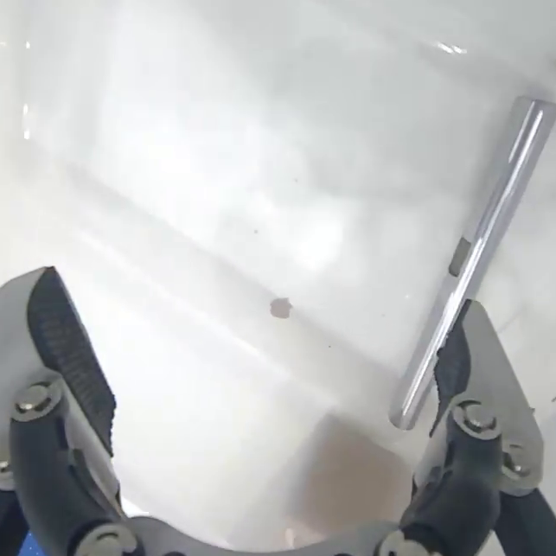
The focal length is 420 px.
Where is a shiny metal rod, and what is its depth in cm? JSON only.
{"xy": [532, 120], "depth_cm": 13.3}
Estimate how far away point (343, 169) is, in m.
0.17
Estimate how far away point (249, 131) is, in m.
0.17
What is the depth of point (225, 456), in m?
0.28
